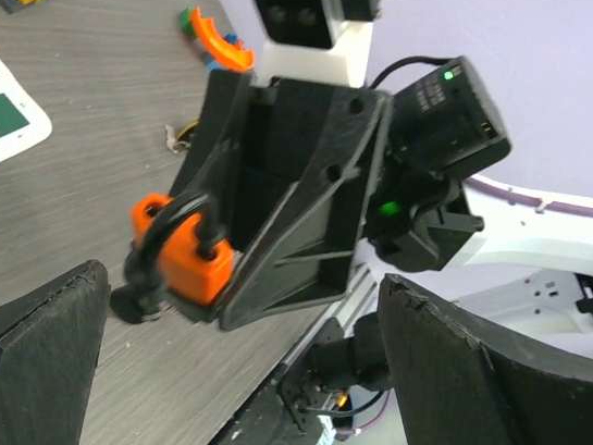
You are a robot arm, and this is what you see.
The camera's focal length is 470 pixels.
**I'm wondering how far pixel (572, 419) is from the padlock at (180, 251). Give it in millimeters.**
134mm

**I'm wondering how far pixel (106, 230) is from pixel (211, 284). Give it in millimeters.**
325mm

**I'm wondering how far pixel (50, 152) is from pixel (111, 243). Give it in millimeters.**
105mm

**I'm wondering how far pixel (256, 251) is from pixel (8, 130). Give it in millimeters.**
338mm

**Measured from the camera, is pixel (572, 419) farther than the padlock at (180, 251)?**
nope

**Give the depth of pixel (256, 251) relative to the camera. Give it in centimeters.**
19.4cm

